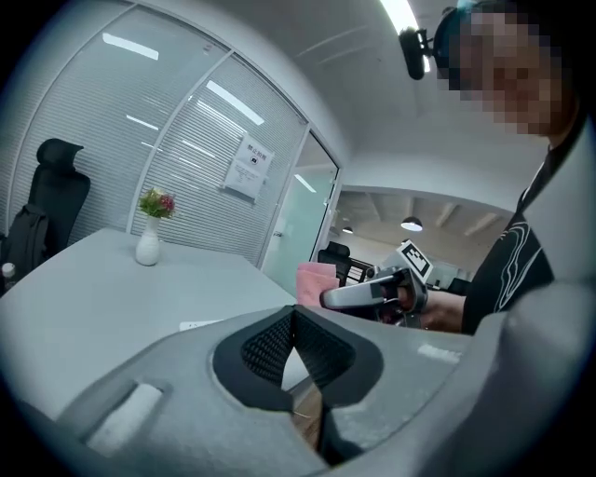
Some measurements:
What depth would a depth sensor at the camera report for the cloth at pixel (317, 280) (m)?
About 0.17 meters.

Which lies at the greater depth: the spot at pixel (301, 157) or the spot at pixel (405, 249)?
The spot at pixel (301, 157).

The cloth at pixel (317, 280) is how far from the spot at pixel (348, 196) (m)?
About 4.67 meters.

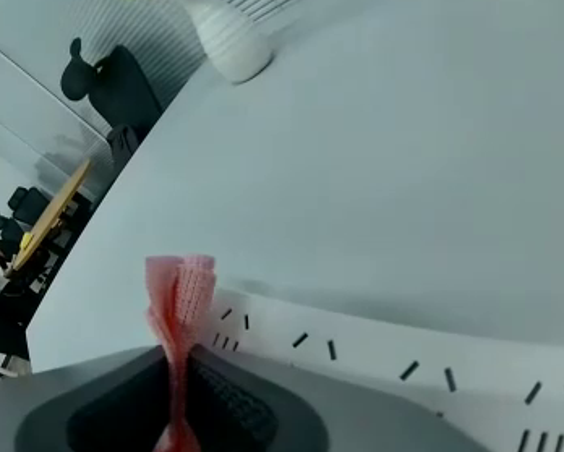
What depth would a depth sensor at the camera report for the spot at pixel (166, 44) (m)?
About 0.75 meters.

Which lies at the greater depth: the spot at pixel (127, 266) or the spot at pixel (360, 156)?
The spot at pixel (127, 266).

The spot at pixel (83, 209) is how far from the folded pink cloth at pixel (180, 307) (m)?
About 2.19 meters.

